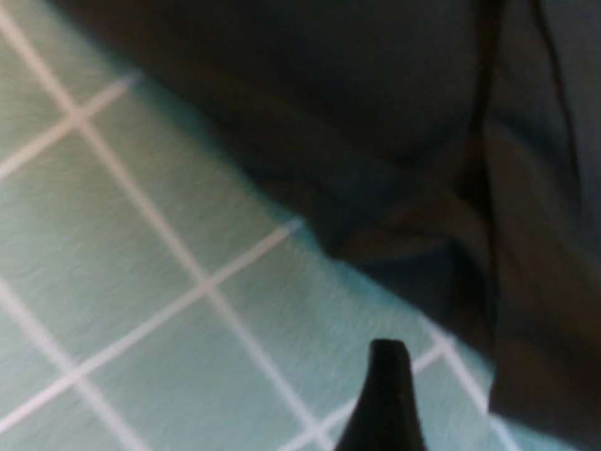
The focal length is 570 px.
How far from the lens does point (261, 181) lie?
0.136 meters

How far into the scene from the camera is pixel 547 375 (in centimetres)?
14.3

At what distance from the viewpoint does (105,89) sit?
0.434 feet

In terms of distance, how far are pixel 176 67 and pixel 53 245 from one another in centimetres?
5.1

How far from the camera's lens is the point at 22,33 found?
130 mm

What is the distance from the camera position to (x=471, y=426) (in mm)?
150

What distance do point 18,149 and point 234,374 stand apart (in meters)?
0.073

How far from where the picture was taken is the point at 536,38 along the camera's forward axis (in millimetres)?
132

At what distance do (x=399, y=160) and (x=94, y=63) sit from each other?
73 millimetres

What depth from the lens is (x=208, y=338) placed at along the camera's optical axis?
0.143 meters

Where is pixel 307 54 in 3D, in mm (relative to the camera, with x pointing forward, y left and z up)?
(132, -2, 39)

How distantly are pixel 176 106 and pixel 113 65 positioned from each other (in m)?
0.016

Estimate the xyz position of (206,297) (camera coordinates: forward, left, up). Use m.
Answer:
(0.141, 0.023, -0.018)

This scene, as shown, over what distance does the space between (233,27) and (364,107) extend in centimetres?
3.4

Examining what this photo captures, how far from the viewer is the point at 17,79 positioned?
13.1 cm

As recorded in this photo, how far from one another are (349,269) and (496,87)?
0.056 m

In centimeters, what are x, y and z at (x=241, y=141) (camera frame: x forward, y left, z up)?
(13.4, 1.4, 2.0)

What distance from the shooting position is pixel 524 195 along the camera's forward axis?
0.447 feet
